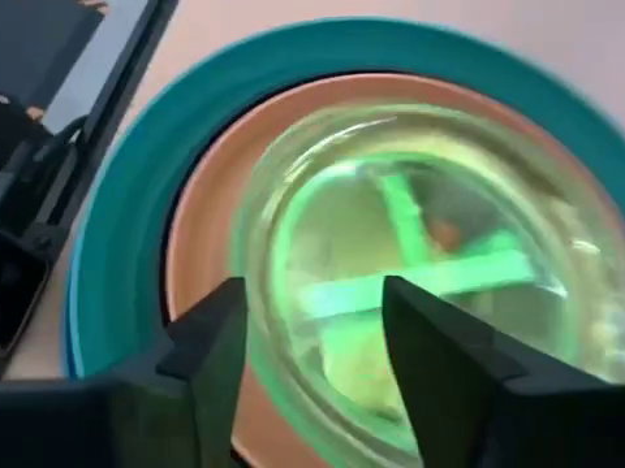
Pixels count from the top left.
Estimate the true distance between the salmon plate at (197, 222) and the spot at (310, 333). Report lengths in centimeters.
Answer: 5.2
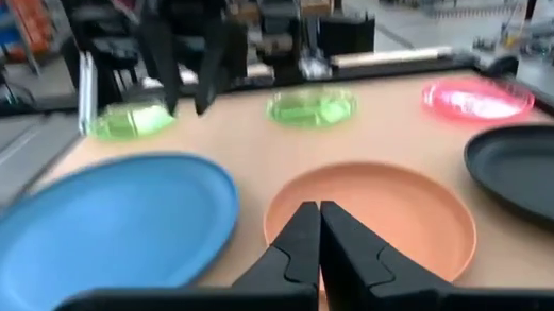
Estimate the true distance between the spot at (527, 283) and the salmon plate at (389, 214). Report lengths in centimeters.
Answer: 12.5
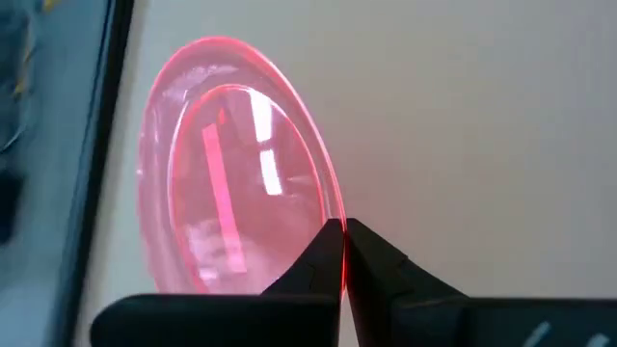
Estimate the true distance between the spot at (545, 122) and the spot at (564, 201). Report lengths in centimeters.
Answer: 4.0
